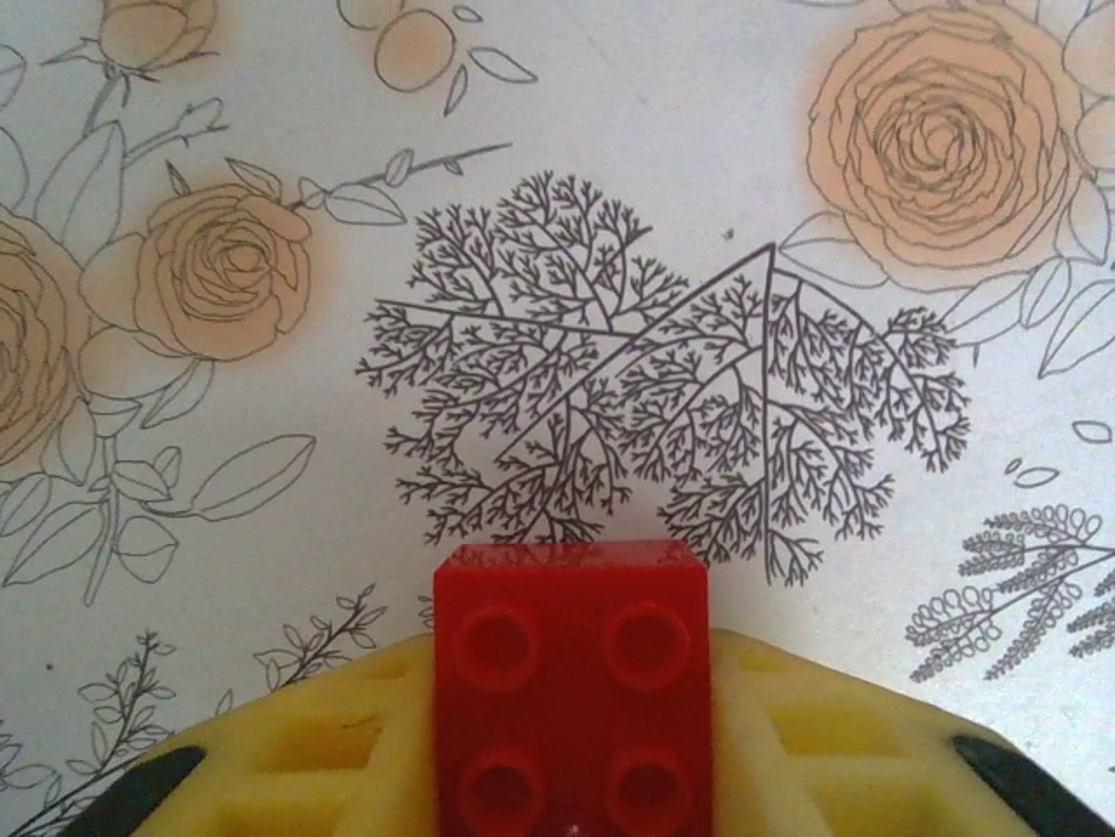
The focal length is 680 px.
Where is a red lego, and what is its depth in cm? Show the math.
Position in the image: (572, 689)
Endpoints: (432, 688), (709, 688)
Apparent span = 709 − 432 = 277 px
Real span ≈ 3.2 cm
Distance from the camera = focal length × real span ÷ apparent span = 680 × 3.2 ÷ 277 = 7.9 cm
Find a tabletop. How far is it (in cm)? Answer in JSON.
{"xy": [575, 210], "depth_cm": 9.8}
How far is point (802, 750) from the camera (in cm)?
6.1
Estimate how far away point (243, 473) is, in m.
0.10
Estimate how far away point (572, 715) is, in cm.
7.8
